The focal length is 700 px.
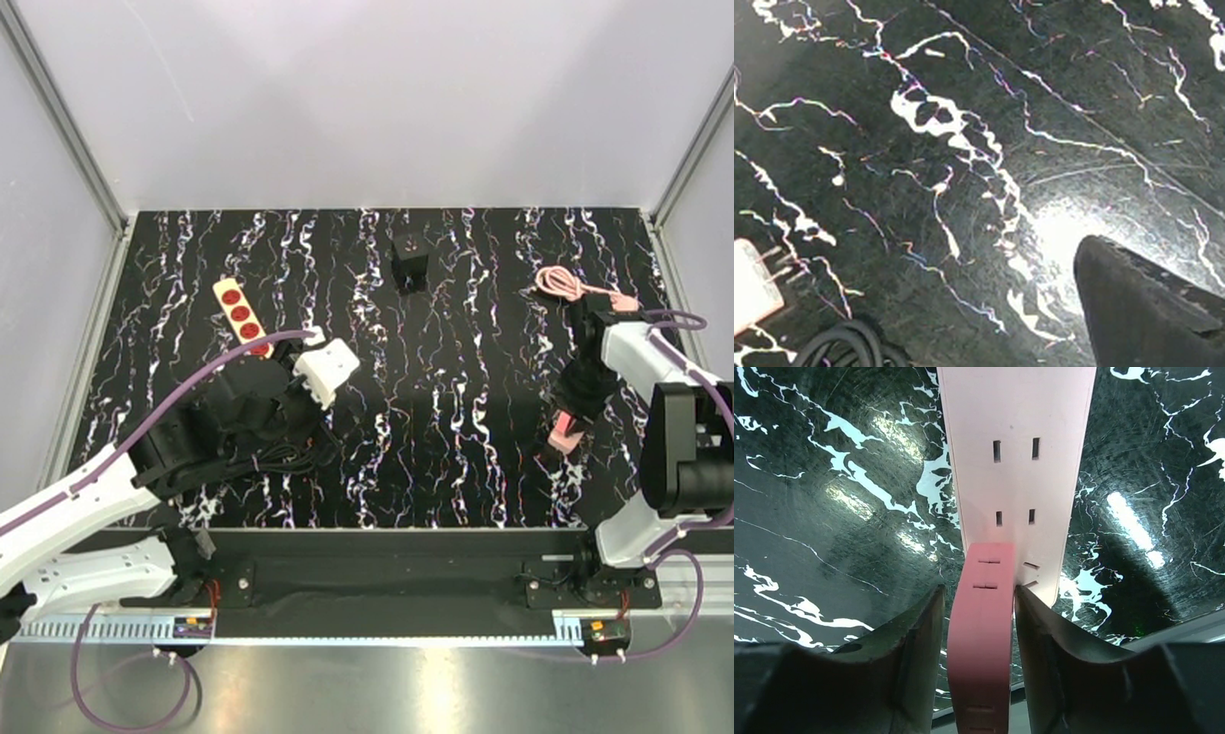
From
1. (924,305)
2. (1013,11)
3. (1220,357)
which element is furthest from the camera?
(1013,11)

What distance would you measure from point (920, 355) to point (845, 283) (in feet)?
0.182

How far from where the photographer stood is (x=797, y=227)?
0.383 metres

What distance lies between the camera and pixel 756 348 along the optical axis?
0.373 meters

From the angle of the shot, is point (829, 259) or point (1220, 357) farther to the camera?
point (829, 259)

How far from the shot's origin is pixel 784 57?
40.0cm

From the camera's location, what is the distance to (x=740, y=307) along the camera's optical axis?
351mm

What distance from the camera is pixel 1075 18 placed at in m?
0.397

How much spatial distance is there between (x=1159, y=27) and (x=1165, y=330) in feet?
1.028

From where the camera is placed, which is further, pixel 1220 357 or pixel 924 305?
pixel 924 305

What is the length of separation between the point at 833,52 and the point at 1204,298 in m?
0.328

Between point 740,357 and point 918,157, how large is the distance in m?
0.148

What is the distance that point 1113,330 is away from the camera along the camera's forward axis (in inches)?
5.22

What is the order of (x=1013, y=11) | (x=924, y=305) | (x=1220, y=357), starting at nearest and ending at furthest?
(x=1220, y=357), (x=924, y=305), (x=1013, y=11)

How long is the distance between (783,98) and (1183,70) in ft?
0.734

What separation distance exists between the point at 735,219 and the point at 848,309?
8.4 centimetres

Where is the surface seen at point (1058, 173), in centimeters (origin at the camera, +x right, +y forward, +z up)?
(4.1, 38.3, 0.6)

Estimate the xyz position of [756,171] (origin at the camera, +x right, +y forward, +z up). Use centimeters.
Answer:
(-12.9, 38.9, 0.7)

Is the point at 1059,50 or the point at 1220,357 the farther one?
the point at 1059,50

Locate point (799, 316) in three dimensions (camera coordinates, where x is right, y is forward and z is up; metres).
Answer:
(-0.099, 0.375, -0.073)

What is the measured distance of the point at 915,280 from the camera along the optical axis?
0.376 metres

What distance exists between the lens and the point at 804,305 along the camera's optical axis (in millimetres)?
376

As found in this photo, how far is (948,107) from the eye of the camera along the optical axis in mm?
391
